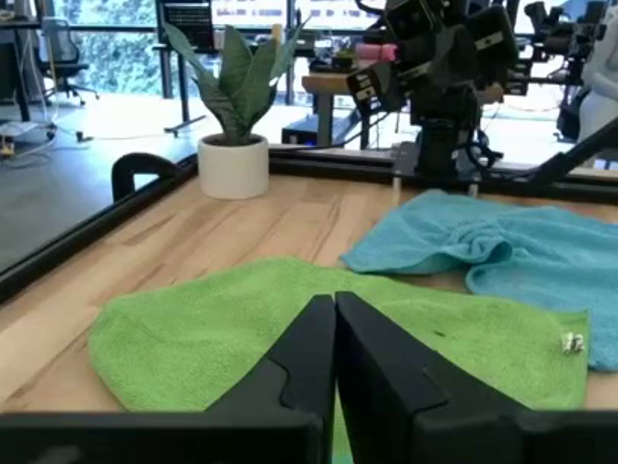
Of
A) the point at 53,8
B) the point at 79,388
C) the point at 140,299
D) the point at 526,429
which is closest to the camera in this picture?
the point at 526,429

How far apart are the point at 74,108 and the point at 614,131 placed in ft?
14.66

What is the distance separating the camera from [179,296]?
1.396 ft

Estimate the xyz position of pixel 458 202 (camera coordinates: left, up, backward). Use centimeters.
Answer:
(-19.8, 4.0, -66.7)

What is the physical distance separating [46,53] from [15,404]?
4.13 meters

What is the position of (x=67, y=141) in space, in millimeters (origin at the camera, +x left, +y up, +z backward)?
(1894, 705, -3728)

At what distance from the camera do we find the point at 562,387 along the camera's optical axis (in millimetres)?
343

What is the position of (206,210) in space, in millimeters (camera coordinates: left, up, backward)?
(131, 28, -621)

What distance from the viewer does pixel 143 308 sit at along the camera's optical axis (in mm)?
401

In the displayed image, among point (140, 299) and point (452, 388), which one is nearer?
point (452, 388)

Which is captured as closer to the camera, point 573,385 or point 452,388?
point 452,388

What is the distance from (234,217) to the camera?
0.60 meters

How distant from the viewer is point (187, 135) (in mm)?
3611

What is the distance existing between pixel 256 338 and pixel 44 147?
3.82m

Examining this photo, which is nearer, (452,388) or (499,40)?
(452,388)

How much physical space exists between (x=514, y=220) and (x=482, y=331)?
240 mm

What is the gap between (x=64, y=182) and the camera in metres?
2.94

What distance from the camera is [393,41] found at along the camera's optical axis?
58.1cm

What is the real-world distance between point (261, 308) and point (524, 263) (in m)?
0.27

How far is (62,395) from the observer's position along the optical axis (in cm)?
31.7

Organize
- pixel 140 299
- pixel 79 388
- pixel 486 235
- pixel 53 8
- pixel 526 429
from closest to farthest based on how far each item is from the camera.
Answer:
1. pixel 526 429
2. pixel 79 388
3. pixel 140 299
4. pixel 486 235
5. pixel 53 8

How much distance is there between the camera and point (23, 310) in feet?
1.31

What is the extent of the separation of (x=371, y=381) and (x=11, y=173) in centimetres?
361.6
